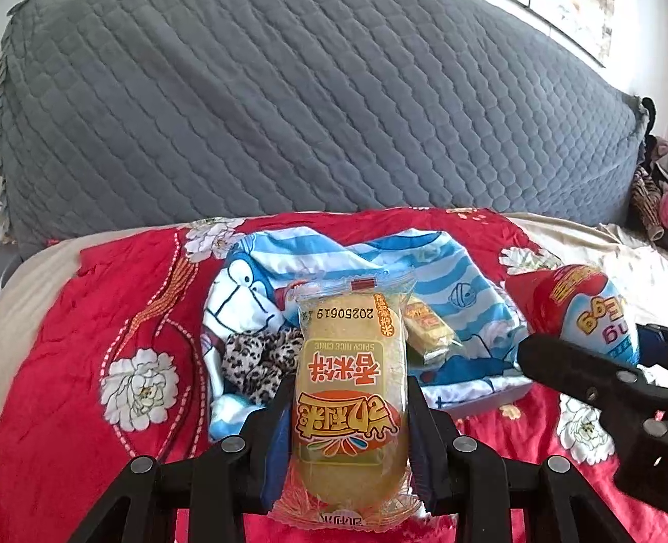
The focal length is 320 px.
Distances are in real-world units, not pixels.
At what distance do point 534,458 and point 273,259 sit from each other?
344 mm

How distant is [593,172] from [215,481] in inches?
47.98

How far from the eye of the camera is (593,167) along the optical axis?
762mm

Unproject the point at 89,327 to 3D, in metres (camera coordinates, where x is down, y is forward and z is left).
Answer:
(0.055, 0.282, 0.285)

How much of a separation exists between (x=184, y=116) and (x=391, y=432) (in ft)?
1.91

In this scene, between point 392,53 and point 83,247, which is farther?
point 392,53

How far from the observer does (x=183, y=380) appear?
0.27 m

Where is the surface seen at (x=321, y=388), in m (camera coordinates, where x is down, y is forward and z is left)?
(0.037, 0.096, 0.004)

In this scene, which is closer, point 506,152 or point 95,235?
point 95,235

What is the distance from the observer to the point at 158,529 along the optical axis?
0.05 m

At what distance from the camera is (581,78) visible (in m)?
0.62

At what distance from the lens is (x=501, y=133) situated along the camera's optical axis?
649 millimetres

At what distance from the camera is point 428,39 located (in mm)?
510

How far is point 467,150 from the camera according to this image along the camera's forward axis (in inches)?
25.62

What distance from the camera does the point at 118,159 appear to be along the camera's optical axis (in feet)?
1.51

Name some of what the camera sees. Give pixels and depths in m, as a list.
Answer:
- blue striped cartoon garment [450, 279]: 0.388 m
- yellow rice cake packet [350, 386]: 0.096 m
- grey quilted headboard [281, 104]: 0.515 m
- leopard-print cloth [261, 356]: 0.261 m
- red floral bedspread [102, 320]: 0.295 m

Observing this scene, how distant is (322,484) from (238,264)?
0.944 ft
